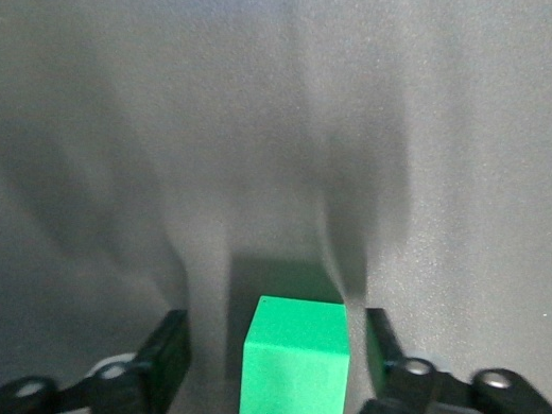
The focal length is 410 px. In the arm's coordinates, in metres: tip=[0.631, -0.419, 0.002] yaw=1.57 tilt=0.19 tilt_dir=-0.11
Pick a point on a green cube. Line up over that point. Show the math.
Green cube: pixel (296, 346)
Where the gripper would land: (277, 344)
Error right in the picture ~ 0.010 m
Error up in the picture ~ 0.023 m
Picture right, in the arm's axes = (cos(yaw), sin(yaw)) = (cos(1.57), sin(1.57)) = (0.001, 1.000)
Picture up, in the arm's axes = (-sin(yaw), cos(yaw)) = (-1.000, 0.001)
Move = error right * picture right + error up * picture up = 0.010 * (0.001, 1.000) + 0.023 * (-1.000, 0.001) = (-0.023, 0.010) m
Goal = tip + move = (0.631, -0.419) + (-0.023, 0.010) = (0.608, -0.409) m
Length of the move = sqrt((-0.023)**2 + 0.010**2) = 0.025 m
Lined up to begin with (within 0.02 m)? 0.025 >= 0.02, so no
